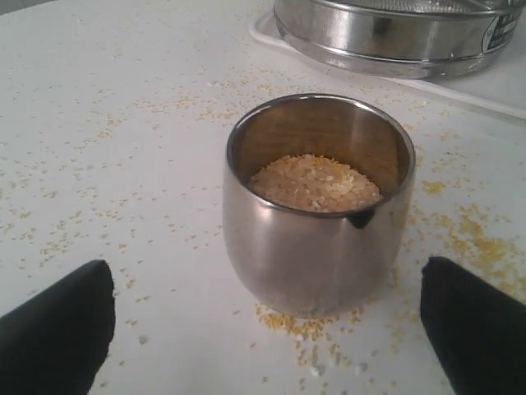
Operator: Which way and how far, horizontally and vertically, to line the fingers up with the tray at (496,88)? Answer in a sentence.
Robot: Before approaching the tray, the arm must first move 0.171 m right and 0.029 m up.
Operator: how much do we shift the wrist sideways to center the fingers on the small steel cup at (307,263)
Answer in a sentence.
Robot: Laterally, the small steel cup lies away from the gripper tips by 0.014 m right.
Operator: What's the along-axis gap between the gripper tips and the small steel cup? Answer in a sentence.
Robot: Moving straight along its axis, the tool tip reaches the level of the small steel cup after 0.020 m.
